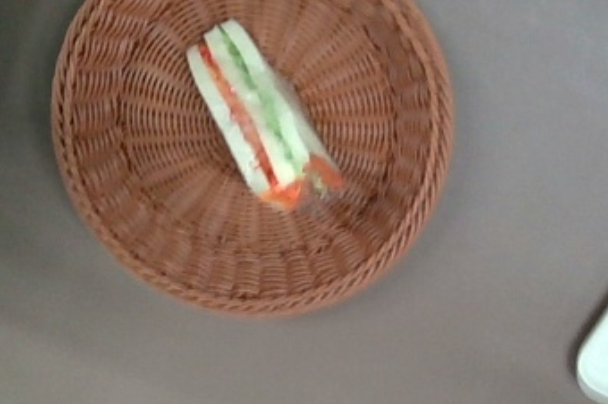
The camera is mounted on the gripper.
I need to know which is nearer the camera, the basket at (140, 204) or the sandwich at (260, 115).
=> The sandwich sits closer.
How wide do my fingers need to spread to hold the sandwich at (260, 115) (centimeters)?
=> 5.1 cm or so.
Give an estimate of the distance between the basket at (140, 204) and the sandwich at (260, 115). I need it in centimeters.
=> Roughly 15.3 cm in a straight line.
